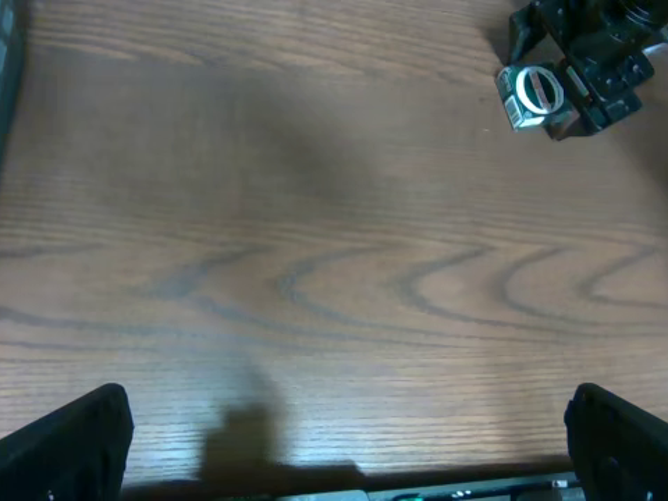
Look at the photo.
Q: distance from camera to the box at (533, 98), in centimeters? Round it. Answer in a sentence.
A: From the viewpoint of this photo, the box at (533, 98) is 46 cm away.
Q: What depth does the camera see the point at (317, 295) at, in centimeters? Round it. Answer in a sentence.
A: The estimated depth of the point at (317, 295) from the camera is 41 cm.
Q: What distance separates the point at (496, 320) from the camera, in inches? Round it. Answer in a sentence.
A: The point at (496, 320) appears at a camera distance of 17 in.
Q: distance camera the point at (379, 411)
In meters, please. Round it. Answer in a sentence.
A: Along the camera's viewing axis, the point at (379, 411) is 0.40 m out.
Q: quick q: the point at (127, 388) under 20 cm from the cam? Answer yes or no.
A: No.
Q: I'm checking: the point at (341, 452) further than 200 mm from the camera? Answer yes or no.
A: Yes.
